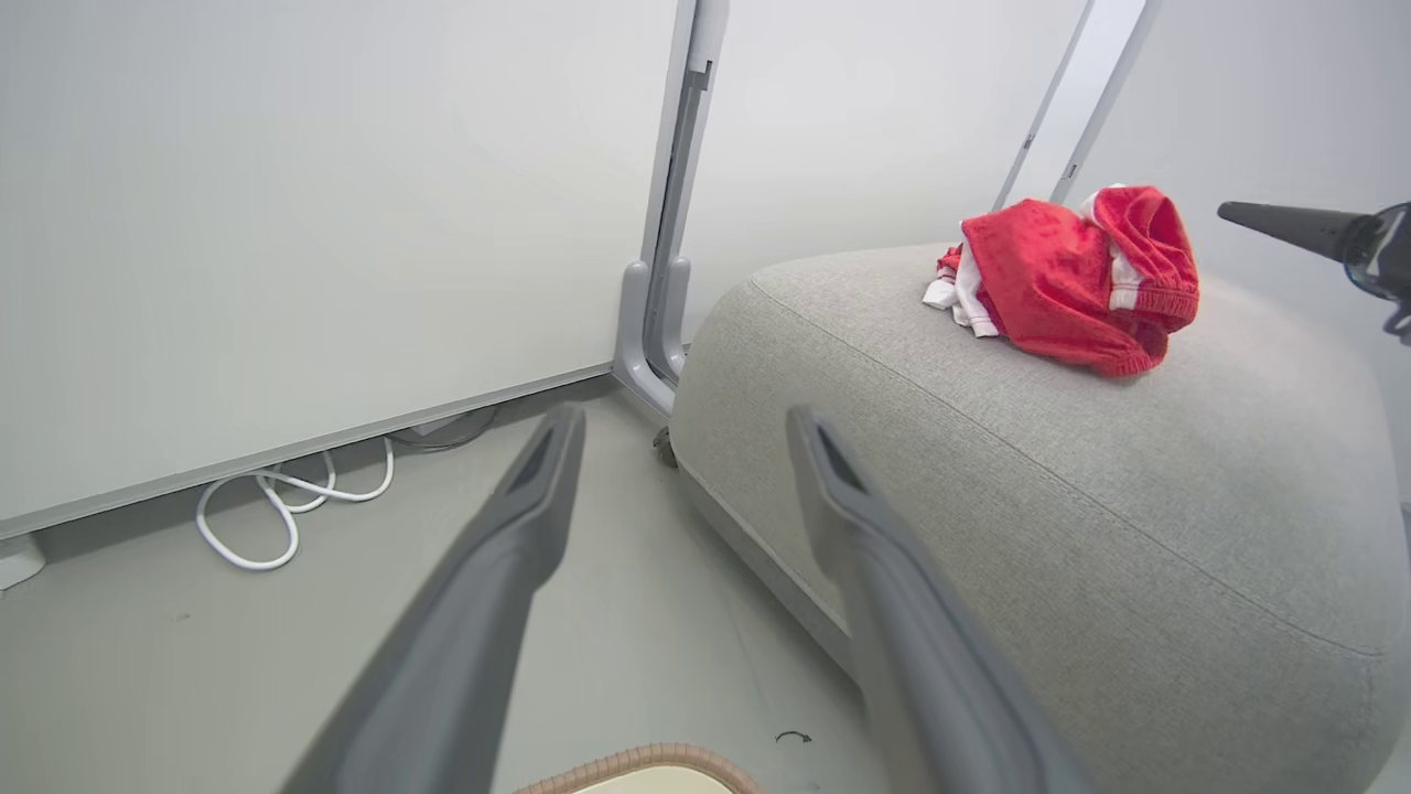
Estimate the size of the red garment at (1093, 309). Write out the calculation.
True size ≈ 13.0 cm
Opposite edges: (1070, 210), (1110, 377)
Apparent size = √((1110 - 1070)² + (377 - 210)²) = 172 px
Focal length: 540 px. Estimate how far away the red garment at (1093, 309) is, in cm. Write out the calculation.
Distance from the camera = focal length · true size / apparent size = 540 · 13.0 / 172 = 40.8 cm
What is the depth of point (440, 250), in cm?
56.9
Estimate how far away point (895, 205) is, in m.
1.114
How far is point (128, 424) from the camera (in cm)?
45.8
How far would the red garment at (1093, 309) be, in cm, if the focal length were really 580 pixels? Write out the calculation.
Distance from the camera = focal length · true size / apparent size = 580 · 13.0 / 172 = 43.8 cm
